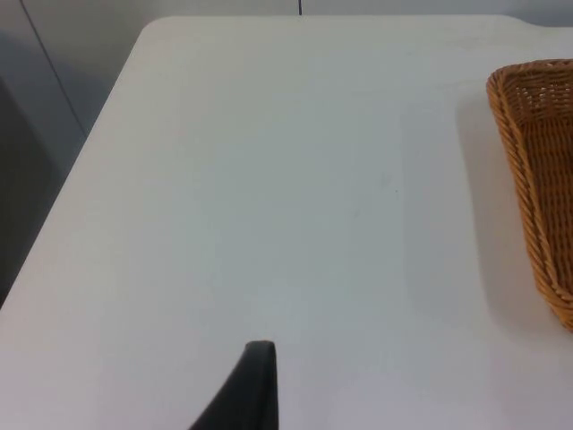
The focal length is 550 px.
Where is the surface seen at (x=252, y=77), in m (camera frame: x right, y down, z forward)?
(-0.045, -0.181, 0.675)

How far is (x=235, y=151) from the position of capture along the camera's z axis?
1.928 feet

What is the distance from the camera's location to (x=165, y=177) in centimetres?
56.6

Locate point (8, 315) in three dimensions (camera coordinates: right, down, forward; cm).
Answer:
(-23.7, 7.6, 46.6)

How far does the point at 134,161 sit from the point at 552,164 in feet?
1.38

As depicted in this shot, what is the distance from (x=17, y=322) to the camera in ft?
1.51

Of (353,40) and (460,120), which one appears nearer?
(460,120)

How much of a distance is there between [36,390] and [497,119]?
459 millimetres

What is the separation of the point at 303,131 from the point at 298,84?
0.282ft

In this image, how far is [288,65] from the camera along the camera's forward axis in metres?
0.69

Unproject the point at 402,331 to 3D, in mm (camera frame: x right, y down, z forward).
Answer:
(90, 84, 438)

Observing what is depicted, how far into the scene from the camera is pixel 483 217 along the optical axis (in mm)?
510

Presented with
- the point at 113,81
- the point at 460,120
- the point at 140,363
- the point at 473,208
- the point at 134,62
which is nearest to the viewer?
the point at 140,363

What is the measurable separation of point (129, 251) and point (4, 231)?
0.70 m

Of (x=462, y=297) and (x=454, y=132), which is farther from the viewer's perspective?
(x=454, y=132)

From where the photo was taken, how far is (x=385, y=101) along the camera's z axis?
63.0 centimetres

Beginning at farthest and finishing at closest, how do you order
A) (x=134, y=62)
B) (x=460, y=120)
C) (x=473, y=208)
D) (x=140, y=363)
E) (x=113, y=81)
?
1. (x=113, y=81)
2. (x=134, y=62)
3. (x=460, y=120)
4. (x=473, y=208)
5. (x=140, y=363)

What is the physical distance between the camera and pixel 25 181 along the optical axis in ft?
3.42

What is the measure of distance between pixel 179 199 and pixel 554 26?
1.818 feet

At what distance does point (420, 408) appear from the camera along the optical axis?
39.8 centimetres

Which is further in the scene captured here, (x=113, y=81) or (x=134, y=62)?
(x=113, y=81)

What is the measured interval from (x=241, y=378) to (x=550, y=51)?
2.298 ft

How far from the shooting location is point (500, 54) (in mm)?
678
